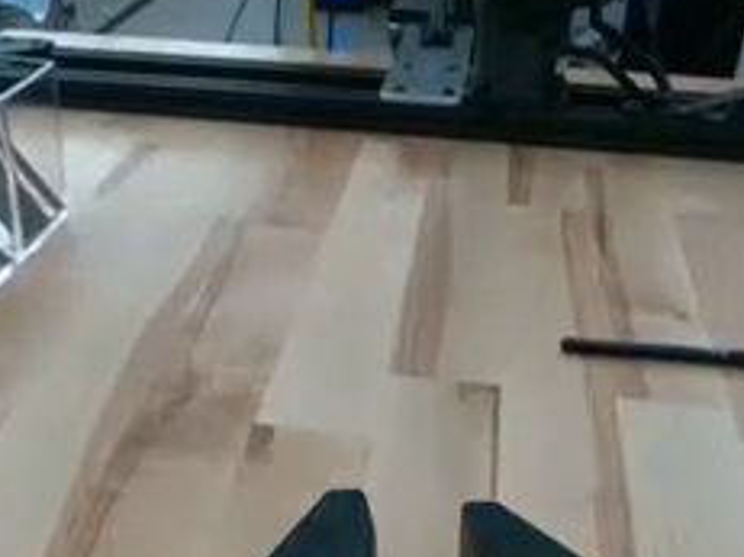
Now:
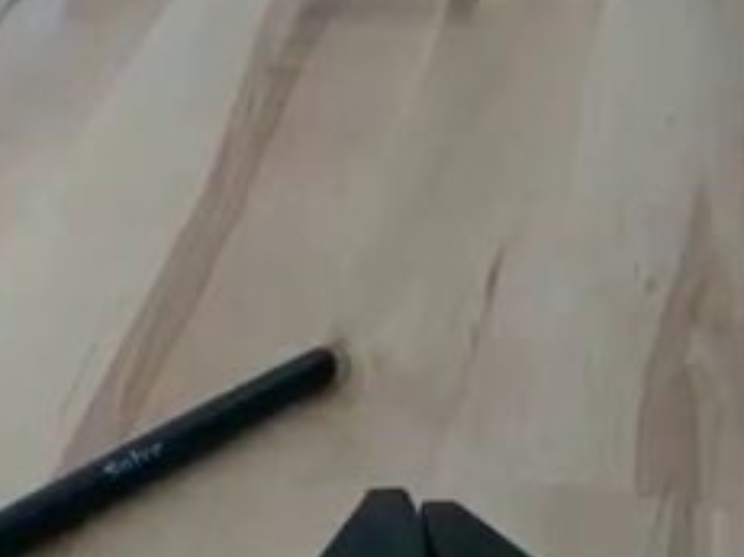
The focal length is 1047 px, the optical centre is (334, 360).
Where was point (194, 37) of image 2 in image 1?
[28, 453]
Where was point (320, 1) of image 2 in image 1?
[140, 429]
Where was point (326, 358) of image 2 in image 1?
out of view
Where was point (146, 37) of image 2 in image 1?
out of view
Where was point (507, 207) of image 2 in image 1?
out of view
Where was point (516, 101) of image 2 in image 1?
hidden
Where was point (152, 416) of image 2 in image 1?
out of view
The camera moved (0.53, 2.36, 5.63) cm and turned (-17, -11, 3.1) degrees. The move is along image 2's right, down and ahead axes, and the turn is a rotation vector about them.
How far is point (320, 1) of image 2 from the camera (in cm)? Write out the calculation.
Same point in image 1: (140, 429)
Lens distortion: small
Without the rotation = (140, 429) rotated by (17, 11, -3.1) degrees = (338, 120)
Disparity in y = 120 - 1 = 119 px
Pixels from centre = 120 - 360 = -240 px
Depth = (focal length · move down - pixels from centre · move ahead) / disparity = (1047 · 2.36 - (-240) · 5.63) / 119 = (2470.92 - (-1351.2)) / 119 = 3822.12 / 119 = 32.1 cm
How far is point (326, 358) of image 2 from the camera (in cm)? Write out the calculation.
Same point in image 1: out of view, so can't triangulate
Depth by eye ≈ 20.9 cm
